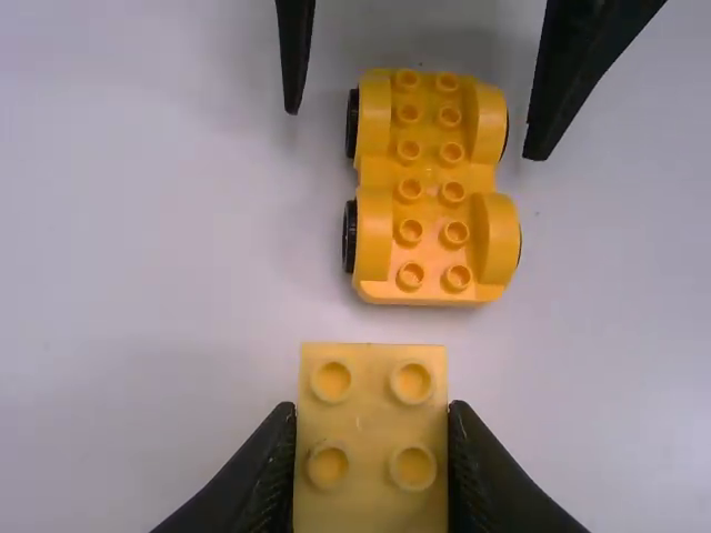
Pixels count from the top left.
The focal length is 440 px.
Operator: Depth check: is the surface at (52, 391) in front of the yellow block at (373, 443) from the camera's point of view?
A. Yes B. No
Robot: B. No
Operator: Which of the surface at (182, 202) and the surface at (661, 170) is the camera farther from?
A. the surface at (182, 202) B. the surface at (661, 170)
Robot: B. the surface at (661, 170)
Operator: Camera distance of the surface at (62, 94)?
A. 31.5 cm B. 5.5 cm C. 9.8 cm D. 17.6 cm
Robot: D. 17.6 cm
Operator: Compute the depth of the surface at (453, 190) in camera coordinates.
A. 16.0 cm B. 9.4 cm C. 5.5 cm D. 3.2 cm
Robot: A. 16.0 cm
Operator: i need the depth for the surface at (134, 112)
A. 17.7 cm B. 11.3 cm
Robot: A. 17.7 cm
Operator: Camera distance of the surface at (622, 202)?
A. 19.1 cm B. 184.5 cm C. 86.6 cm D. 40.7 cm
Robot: A. 19.1 cm
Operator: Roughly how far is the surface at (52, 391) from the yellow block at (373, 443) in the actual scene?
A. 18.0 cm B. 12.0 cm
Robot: B. 12.0 cm
